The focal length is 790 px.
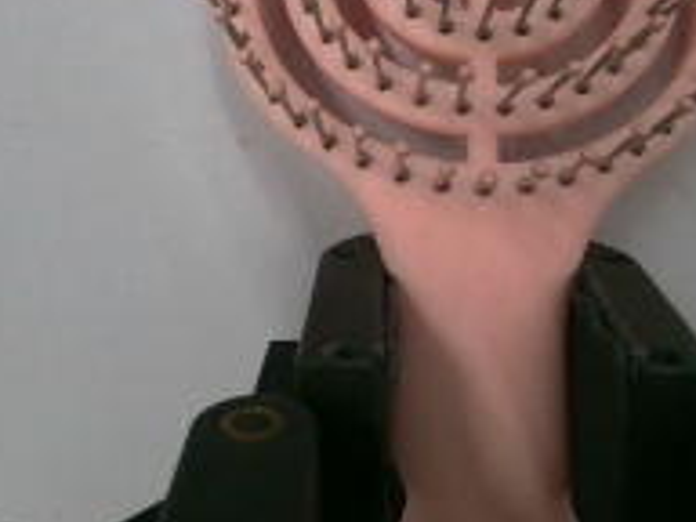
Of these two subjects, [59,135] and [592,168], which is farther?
[59,135]

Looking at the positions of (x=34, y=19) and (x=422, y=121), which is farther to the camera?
(x=34, y=19)

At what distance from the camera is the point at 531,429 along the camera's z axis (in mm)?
74

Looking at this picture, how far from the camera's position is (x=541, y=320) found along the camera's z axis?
7.6 cm

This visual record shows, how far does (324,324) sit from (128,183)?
0.175ft

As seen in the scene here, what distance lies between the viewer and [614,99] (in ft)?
0.257

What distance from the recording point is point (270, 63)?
84 mm

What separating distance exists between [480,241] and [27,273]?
71 millimetres

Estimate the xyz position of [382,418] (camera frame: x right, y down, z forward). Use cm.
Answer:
(0.3, 1.3, 6.8)

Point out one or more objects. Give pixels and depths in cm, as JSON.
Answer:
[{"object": "pink hairbrush", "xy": [480, 23], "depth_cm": 7.9}]

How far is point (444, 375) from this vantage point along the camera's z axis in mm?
75

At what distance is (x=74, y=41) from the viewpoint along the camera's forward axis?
116 millimetres

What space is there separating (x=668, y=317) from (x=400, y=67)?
0.120 feet

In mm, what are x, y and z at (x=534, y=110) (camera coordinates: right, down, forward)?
(19, -15, 78)

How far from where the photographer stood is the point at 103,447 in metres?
0.114

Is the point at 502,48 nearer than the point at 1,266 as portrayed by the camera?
Yes

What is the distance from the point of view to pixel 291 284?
4.42 inches
